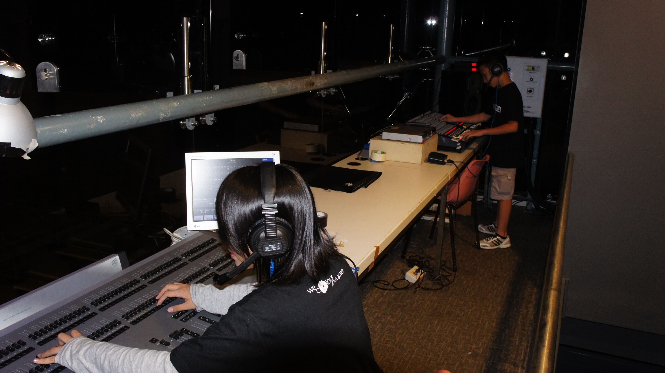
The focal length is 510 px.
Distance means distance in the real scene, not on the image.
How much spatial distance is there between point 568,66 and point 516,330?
8.87 ft

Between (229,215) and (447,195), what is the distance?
7.94 ft

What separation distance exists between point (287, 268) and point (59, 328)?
0.62 metres

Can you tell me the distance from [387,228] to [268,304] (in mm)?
1116

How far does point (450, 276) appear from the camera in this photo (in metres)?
3.36

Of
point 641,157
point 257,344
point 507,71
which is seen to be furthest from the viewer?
point 507,71

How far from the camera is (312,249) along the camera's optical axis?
1.16 metres

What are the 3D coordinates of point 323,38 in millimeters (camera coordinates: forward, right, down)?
(2676, -48, -779)

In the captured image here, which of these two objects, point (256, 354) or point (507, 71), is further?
point (507, 71)

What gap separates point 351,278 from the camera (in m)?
1.27

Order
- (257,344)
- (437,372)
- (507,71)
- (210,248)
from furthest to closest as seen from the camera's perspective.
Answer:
(507,71), (210,248), (437,372), (257,344)

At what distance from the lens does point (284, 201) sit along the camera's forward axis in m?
1.12

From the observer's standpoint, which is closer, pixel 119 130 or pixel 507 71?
pixel 119 130

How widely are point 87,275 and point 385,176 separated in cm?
180

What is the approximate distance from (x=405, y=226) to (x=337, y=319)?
1169 millimetres

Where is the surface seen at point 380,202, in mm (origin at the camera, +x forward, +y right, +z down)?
(2469, 232, 76)

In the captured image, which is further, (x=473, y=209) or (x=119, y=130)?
(x=473, y=209)

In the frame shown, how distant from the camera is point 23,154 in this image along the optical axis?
2.90 feet

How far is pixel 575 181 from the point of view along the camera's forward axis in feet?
11.6

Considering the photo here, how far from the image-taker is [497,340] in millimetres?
2674

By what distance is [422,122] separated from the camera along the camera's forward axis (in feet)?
12.7

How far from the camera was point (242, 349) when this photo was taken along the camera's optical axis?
102 centimetres

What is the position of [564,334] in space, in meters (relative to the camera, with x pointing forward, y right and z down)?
(3.99, 1.82, 1.16)
